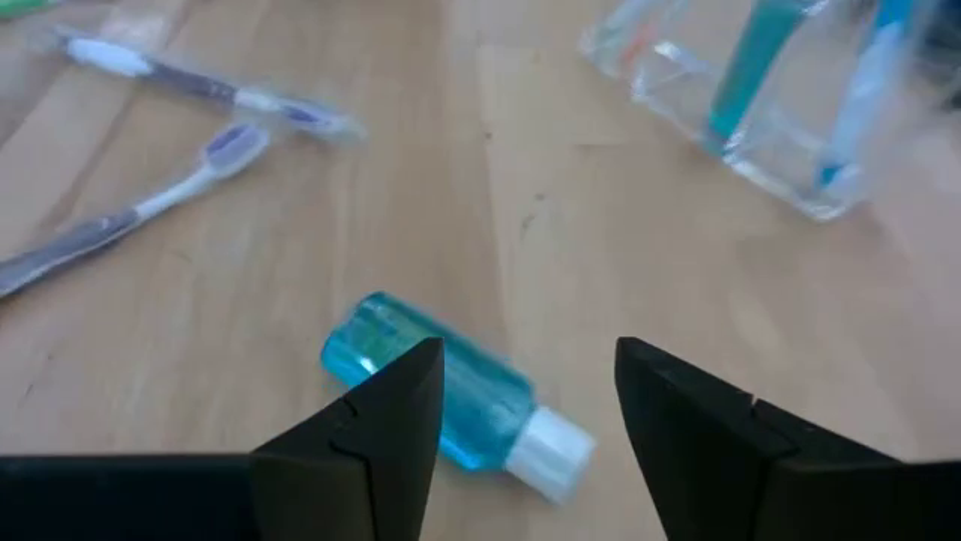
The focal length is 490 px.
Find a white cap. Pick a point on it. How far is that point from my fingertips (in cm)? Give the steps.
Where the fingertips would meet: at (529, 355), depth: about 10.9 cm
White cap: at (548, 457), depth: about 14.2 cm
Ahead = object depth - fingertip depth = 14.2 - 10.9 = 3.3 cm
Right of the fingertips: about 0.9 cm
Down from the fingertips: about 3.5 cm
Distance = sqrt(ahead^2 + right^2 + down^2) = sqrt(3.3^2 + 0.9^2 + 3.5^2) = 4.9 cm
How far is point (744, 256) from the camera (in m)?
0.216
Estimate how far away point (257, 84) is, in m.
0.271
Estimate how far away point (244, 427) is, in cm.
15.9
